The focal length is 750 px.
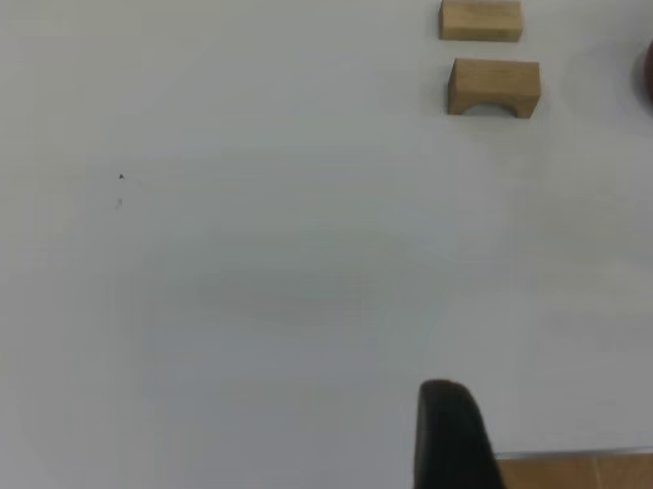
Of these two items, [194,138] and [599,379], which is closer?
[599,379]

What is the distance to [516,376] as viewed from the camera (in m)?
0.482

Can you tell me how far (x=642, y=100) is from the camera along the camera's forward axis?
1.911ft

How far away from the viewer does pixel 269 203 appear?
0.534 metres

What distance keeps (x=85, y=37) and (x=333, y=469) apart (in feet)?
1.254

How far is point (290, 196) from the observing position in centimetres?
53.6

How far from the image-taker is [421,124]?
56.8 cm

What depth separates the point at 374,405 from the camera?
1.543 feet

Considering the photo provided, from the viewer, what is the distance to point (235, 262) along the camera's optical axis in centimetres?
51.2

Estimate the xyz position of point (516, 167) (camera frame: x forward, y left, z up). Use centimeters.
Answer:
(55.3, -13.7, 5.6)

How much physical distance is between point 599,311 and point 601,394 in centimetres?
5.6

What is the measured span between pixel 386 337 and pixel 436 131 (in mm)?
168

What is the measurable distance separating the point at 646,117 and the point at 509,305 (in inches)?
7.55

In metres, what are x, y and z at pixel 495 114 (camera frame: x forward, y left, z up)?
(0.573, -0.126, 0.097)

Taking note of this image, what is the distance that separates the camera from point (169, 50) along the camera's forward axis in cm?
59.3

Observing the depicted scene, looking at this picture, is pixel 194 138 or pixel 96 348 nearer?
pixel 96 348

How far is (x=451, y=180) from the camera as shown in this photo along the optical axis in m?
0.546

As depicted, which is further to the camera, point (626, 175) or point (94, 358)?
point (626, 175)

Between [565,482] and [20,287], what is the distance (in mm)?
1058

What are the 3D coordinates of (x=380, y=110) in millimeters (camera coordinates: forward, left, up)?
(572, -41, 101)

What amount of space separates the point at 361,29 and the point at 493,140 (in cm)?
14.1
